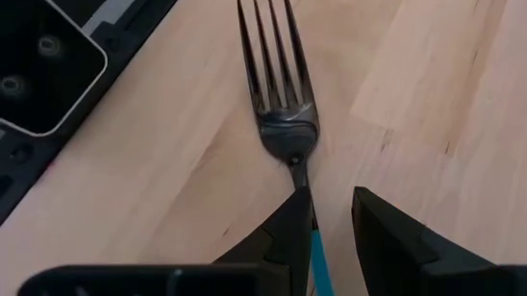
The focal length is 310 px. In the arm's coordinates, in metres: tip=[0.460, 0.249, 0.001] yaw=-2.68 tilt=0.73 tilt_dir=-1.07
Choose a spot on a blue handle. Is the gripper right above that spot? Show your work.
Blue handle: at (316, 251)
Spot straight below the gripper: (335, 199)
Offset right in the picture ≈ -0.008 m
Offset up in the picture ≈ -0.017 m
Picture right, in the arm's axes = (cos(yaw), sin(yaw)) = (cos(-2.68), sin(-2.68)) = (-0.895, -0.445)
Picture up, in the arm's axes = (-sin(yaw), cos(yaw)) = (0.445, -0.895)
Move = offset right × picture right + offset up × picture up = -0.008 × (-0.895, -0.445) + (-0.017) × (0.445, -0.895) = (0.000, 0.019) m
New position = tip + move = (0.460, 0.249) + (0.000, 0.019) = (0.460, 0.268) m
Length of the move = √(0.000² + 0.019²) = 0.019 m
Lined up (within 0.02 m)? 0.019 < 0.02, so yes
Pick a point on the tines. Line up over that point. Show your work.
Tines: at (287, 82)
Spot straight below the gripper: (335, 199)
Offset right in the picture ≈ -0.018 m
Offset up in the picture ≈ 0.045 m
Picture right, in the arm's axes = (cos(yaw), sin(yaw)) = (cos(-2.68), sin(-2.68)) = (-0.895, -0.445)
Picture up, in the arm's axes = (-sin(yaw), cos(yaw)) = (0.445, -0.895)
Move = offset right × picture right + offset up × picture up = -0.018 × (-0.895, -0.445) + 0.045 × (0.445, -0.895) = (0.036, -0.032) m
New position = tip + move = (0.460, 0.249) + (0.036, -0.032) = (0.496, 0.217) m
Length of the move = √(0.036² + (-0.032)²) = 0.048 m
Lined up already (within 0.02 m)? 0.048 ≥ 0.02, so no
